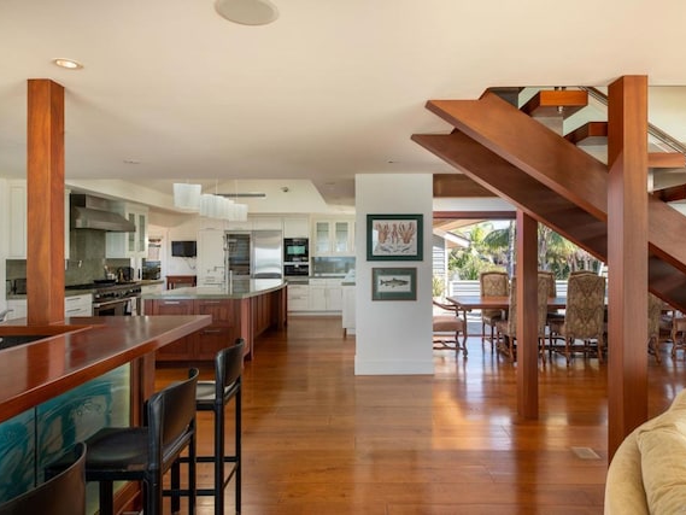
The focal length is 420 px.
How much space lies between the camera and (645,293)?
6.55ft

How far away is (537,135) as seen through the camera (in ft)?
7.80

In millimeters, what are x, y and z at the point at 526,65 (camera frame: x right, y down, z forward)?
(878, -918, 1990)

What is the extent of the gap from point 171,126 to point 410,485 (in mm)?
2824

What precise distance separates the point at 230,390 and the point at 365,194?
3125 mm

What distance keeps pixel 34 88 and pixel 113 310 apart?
4.36 m

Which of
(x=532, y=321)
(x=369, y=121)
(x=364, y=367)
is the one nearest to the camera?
(x=369, y=121)

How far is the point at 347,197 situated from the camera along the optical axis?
675 centimetres

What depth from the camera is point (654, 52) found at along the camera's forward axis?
72.2 inches

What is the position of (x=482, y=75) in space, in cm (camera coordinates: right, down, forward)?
(71, -92, 211)

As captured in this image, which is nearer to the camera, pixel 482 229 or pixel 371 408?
pixel 371 408

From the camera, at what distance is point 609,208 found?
6.95 ft

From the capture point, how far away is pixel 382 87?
7.47 ft

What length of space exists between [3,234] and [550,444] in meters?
6.26

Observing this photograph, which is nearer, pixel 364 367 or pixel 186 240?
pixel 364 367

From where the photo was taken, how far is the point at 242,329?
5.08 m

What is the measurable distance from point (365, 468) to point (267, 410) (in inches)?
50.1

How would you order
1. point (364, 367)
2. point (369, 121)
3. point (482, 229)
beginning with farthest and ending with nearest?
point (482, 229), point (364, 367), point (369, 121)

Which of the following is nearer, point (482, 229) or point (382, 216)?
point (382, 216)

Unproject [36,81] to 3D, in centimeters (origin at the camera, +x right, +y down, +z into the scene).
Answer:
(-158, -91, 222)

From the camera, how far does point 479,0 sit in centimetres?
149

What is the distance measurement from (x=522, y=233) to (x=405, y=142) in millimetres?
1223

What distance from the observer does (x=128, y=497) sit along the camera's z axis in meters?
2.23
